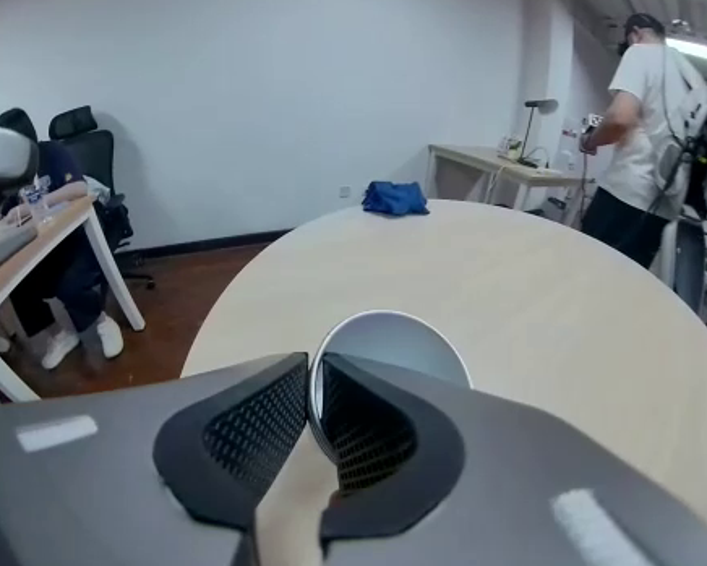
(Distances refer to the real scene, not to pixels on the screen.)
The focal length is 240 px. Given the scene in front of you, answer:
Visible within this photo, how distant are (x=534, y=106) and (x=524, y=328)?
176.0 cm

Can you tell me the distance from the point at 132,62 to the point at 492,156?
2.46m

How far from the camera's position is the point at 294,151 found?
1.44 metres

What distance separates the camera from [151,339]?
1.01 metres

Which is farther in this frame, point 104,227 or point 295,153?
point 295,153

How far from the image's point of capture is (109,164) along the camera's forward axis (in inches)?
36.02

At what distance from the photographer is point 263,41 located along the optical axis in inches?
37.10

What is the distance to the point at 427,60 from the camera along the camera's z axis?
1.32 metres

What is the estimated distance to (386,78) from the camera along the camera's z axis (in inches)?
52.28

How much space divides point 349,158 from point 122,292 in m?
1.63

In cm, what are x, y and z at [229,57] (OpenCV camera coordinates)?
(-70.3, -130.0, 93.4)

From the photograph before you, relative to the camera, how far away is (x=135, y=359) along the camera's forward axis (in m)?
0.92

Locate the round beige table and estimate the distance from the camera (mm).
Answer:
(547, 278), 382 mm

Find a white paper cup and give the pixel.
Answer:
[406,338]

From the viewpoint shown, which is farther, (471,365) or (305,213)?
(305,213)

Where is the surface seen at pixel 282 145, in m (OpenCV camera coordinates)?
(-0.453, -0.898, 1.387)

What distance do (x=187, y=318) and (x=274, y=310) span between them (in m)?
1.16

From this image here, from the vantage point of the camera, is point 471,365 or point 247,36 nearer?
point 471,365

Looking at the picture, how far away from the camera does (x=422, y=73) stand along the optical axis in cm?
137.5
